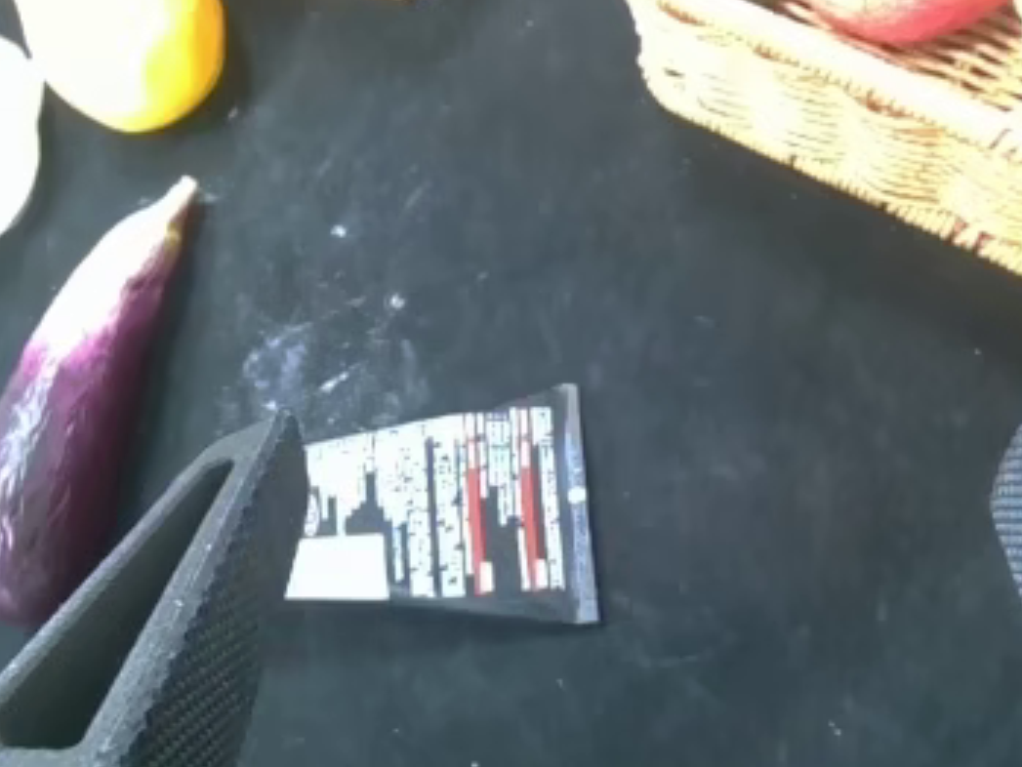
[INFO] camera-to-purple eggplant at (x=48, y=461) distance (centimetres): 32.6
[INFO] physical length of the purple eggplant at (x=48, y=461) (centimetres): 14.6
